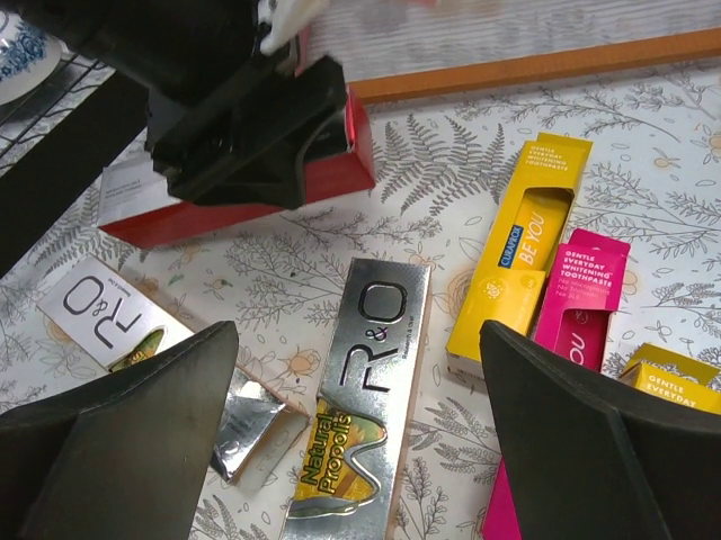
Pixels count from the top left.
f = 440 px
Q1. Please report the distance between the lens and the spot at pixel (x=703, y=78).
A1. 13.0 inches

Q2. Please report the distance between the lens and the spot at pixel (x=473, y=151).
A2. 13.2 inches

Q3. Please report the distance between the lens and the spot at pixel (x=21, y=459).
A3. 2.2 inches

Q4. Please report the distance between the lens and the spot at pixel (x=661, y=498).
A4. 2.4 inches

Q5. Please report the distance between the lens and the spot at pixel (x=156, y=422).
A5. 3.6 inches

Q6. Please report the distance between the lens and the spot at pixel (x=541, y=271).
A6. 9.5 inches

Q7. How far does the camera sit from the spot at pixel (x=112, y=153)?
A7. 14.2 inches

